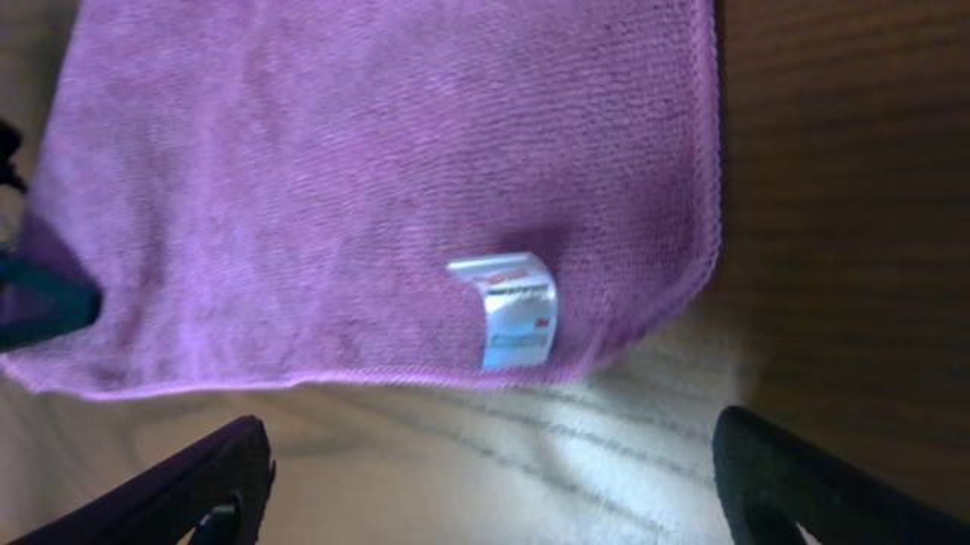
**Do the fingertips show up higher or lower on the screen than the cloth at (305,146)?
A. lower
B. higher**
A

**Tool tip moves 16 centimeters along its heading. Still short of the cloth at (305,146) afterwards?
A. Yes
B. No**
B

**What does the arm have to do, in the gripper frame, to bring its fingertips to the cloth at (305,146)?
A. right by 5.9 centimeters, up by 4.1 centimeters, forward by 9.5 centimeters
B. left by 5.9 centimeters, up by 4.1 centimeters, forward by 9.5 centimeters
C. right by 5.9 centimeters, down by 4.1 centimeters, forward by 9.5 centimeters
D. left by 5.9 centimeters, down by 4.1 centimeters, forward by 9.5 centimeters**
B

